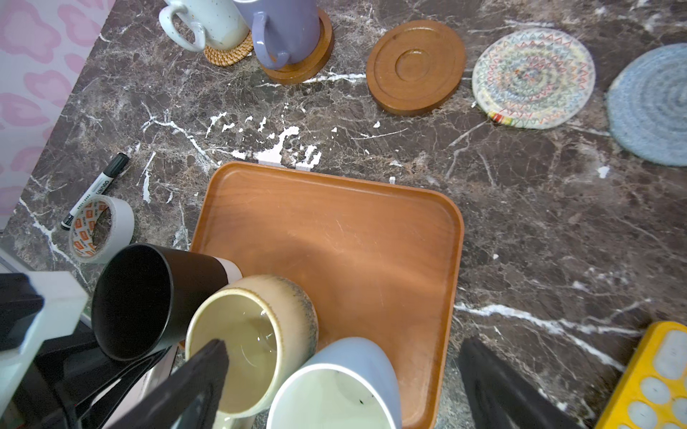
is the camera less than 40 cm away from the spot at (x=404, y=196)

Yes.

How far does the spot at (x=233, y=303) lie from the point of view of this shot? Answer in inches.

The depth is 8.4 in.

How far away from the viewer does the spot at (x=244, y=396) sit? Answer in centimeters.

The depth is 18.9 cm.

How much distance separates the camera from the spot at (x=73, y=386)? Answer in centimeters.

I'd estimate 16.9 cm.

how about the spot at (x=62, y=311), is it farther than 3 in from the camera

Yes.

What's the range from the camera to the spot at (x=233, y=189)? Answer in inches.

Maybe 12.5 in.

